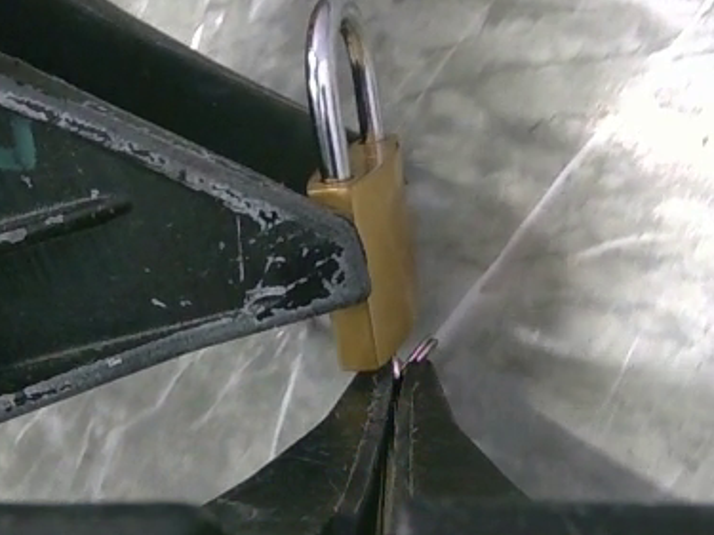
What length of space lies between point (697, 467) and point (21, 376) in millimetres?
109

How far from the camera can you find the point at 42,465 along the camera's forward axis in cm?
26.6

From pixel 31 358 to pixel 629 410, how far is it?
0.100 m

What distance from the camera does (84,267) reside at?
0.364 feet

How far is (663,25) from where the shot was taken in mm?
133

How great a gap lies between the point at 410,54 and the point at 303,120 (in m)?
0.043

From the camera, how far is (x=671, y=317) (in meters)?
0.127

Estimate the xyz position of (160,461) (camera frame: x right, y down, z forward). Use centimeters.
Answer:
(-5.7, 5.6, 22.2)

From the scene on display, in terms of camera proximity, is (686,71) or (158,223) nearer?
(158,223)

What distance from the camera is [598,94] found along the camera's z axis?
14.0 cm

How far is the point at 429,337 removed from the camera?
0.531 feet

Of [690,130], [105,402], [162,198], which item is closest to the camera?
[162,198]

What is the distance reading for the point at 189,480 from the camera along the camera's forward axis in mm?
213

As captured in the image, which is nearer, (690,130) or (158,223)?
(158,223)

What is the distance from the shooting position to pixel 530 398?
145mm

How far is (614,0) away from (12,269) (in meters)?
0.114

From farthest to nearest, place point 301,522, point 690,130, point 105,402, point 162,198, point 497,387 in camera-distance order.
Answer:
point 105,402 > point 497,387 > point 690,130 > point 162,198 > point 301,522

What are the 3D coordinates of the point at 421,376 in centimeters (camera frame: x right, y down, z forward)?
(1.1, 1.9, 13.0)

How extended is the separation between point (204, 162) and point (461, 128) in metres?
0.072

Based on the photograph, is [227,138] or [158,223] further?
[227,138]

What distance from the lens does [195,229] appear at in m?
0.107

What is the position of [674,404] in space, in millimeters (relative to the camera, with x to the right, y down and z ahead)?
(56, 24, 126)
